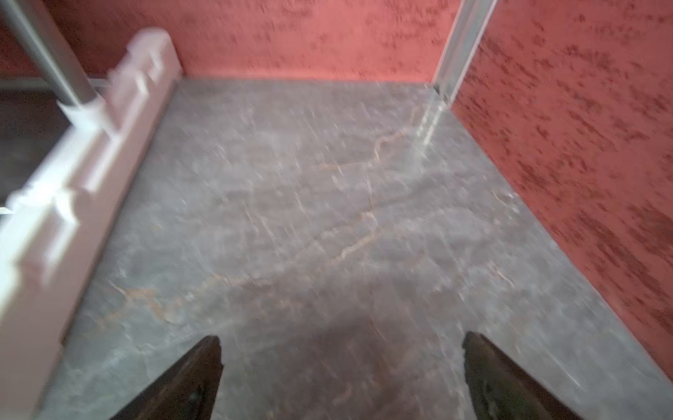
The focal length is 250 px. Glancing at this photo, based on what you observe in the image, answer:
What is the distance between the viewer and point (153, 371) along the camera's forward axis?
14.8 cm

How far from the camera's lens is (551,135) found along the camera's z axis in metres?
0.30

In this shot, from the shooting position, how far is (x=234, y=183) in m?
0.25

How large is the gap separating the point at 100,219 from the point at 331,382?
0.20 metres

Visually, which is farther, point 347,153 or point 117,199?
point 347,153

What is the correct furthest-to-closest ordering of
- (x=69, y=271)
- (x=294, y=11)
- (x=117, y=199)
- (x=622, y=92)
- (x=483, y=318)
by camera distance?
(x=294, y=11) > (x=622, y=92) > (x=117, y=199) > (x=483, y=318) > (x=69, y=271)

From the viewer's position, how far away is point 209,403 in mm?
89

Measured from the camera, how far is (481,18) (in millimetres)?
370

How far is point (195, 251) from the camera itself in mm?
199

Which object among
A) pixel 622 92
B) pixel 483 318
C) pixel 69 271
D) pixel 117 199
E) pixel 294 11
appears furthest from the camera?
pixel 294 11

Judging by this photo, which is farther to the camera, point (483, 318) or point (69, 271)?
point (483, 318)

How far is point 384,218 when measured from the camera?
0.24m

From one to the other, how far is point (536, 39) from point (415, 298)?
1.100 ft

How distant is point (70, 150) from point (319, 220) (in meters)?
0.19

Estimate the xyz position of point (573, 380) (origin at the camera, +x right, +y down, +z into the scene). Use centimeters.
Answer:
(15.6, 10.5, 16.8)

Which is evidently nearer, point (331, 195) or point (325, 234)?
point (325, 234)

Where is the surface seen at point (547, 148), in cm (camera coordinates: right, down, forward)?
(25.7, -6.9, 30.5)

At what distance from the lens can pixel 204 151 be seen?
27.0 cm

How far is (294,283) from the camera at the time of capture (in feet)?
0.63

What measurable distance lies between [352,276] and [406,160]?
0.510 feet

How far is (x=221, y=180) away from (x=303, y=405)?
18.9 cm

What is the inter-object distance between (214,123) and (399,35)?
0.31 metres

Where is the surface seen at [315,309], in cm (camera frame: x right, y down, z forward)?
(-1.5, 6.5, 18.1)
